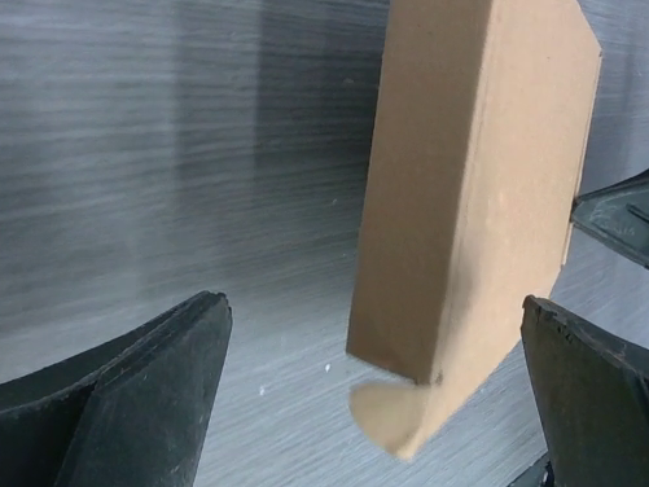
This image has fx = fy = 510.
Question: I need to line up with the cardboard at (492, 57). How far sideways?
Answer: 30mm right

Question: How far does the hand need to go straight ahead to be even with the cardboard at (492, 57)?
Answer: 33mm

